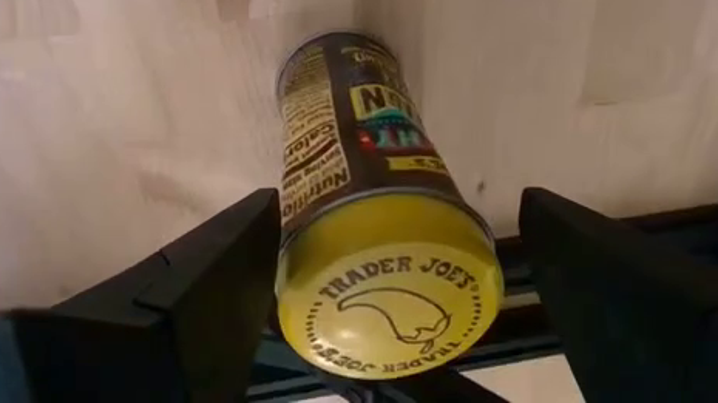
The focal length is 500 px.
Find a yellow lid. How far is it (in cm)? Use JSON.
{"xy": [389, 272], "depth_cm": 9.6}
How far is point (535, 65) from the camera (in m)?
0.20
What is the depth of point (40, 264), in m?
0.21
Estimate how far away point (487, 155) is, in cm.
21.9
